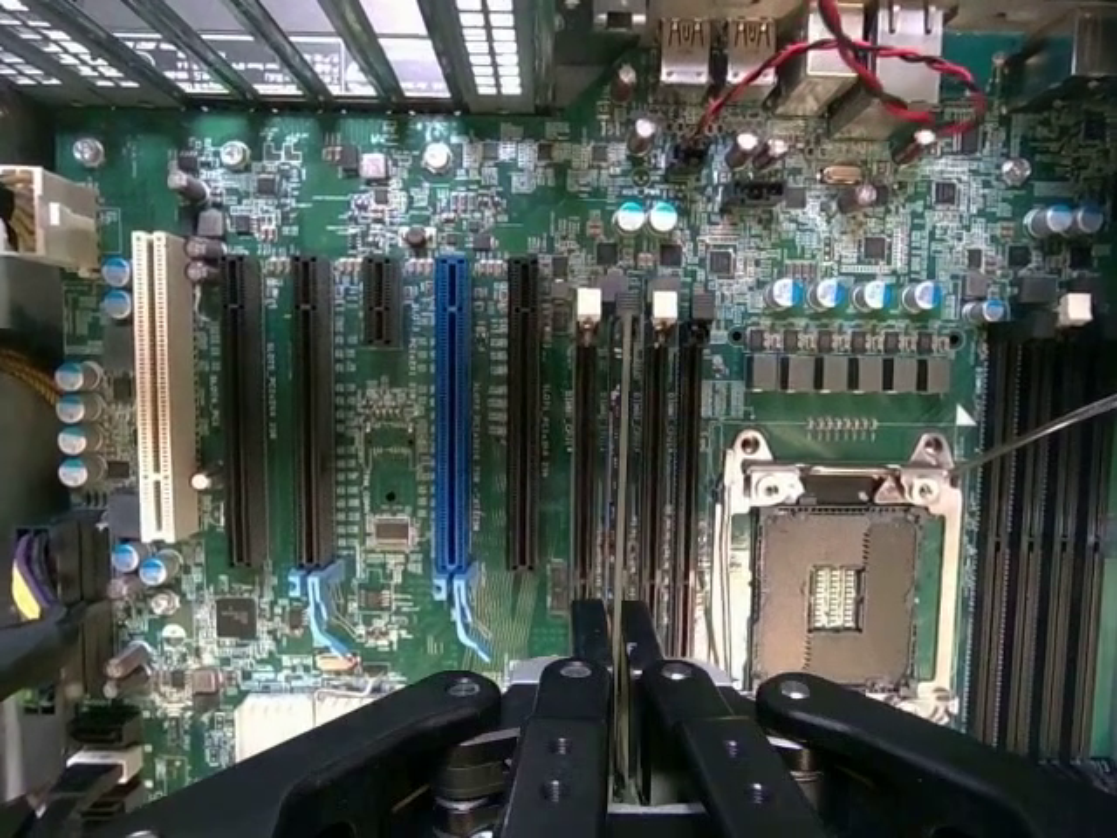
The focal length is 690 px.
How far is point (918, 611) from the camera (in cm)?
21.2
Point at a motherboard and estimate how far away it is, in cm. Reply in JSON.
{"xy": [421, 383], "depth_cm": 20.4}
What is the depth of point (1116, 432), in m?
0.205
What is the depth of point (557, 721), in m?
0.093
